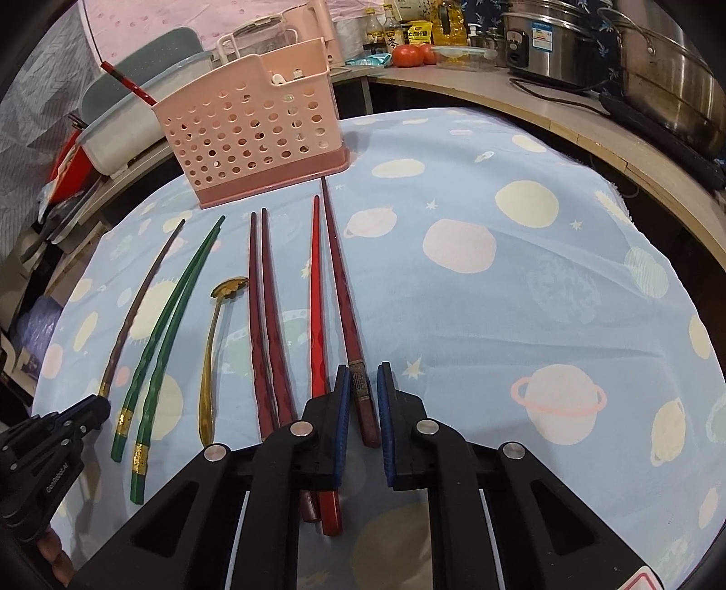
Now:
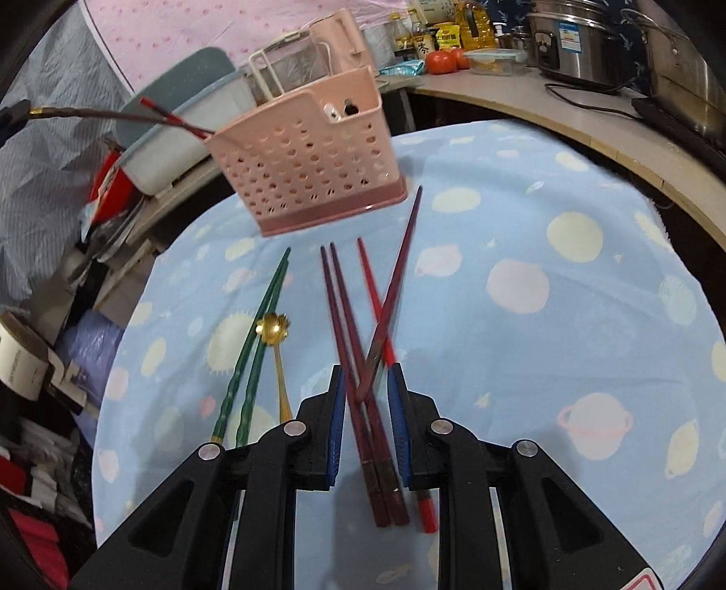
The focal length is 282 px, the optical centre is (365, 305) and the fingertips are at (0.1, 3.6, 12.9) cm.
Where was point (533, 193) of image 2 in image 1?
[482, 161]
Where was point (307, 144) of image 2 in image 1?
[248, 109]
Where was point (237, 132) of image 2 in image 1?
[182, 97]
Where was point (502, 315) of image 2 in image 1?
[441, 274]
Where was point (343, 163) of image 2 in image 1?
[283, 129]
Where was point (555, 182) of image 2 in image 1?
[507, 154]
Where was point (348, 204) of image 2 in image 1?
[286, 172]
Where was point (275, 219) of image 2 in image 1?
[213, 189]
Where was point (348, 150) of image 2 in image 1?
[289, 115]
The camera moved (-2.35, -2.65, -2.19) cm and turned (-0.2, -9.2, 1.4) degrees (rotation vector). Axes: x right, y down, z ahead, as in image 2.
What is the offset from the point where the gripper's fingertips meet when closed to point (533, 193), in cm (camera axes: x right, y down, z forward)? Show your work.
Match in image 1: (482, 161)
Lens distortion: large, but it mostly cancels out here
Corrected for the turn = (482, 161) rotated by (0.2, 9.2, -1.4) degrees = (536, 144)
Shift in y = 144 - 193 = -49 px
Pixels from centre = 144 - 305 = -161 px
Depth = (focal length * move down - pixels from centre * move ahead) / shift = (282 * (-2.65) - (-161) * (-2.19)) / (-49) = (-747.3 - 352.59) / (-49) = -1099.89 / (-49) = 22.4 cm
Right of the camera ~ 16.4 cm
Down from the camera ~ -11.0 cm
Offset = (right, down, depth) - fingertips = (16.4, -11.0, 22.4) - (0.1, 3.6, 12.9) = (16.3, -14.6, 9.5) cm
Between the fingers? no
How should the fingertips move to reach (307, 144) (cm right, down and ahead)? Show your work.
Match in image 1: (248, 109)
Lens distortion: too large to triangulate
Depth ~ 23.4 cm
Right of the camera ~ -5.5 cm
Down from the camera ~ -15.4 cm
Offset = (right, down, depth) - fingertips = (-5.5, -15.4, 23.4) - (0.1, 3.6, 12.9) = (-5.6, -19.0, 10.5) cm
Between the fingers? no
